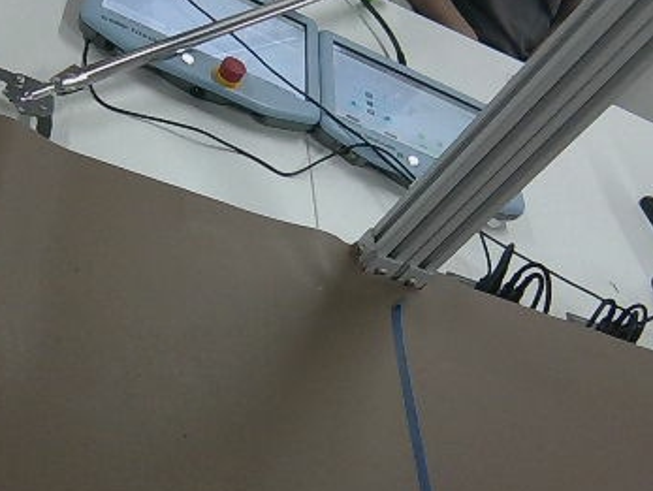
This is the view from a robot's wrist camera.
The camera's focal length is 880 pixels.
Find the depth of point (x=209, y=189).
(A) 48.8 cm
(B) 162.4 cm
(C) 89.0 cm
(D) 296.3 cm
C

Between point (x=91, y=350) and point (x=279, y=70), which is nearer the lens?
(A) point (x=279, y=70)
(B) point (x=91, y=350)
B

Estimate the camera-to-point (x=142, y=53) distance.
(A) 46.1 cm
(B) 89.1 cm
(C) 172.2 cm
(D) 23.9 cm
B

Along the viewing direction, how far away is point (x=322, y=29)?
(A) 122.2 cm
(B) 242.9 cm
A

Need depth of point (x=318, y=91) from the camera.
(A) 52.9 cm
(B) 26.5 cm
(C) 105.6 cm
C

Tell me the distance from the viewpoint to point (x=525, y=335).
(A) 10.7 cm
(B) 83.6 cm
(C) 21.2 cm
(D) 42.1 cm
B

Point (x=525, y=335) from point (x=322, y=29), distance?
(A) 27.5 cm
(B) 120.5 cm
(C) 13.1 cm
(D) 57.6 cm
D

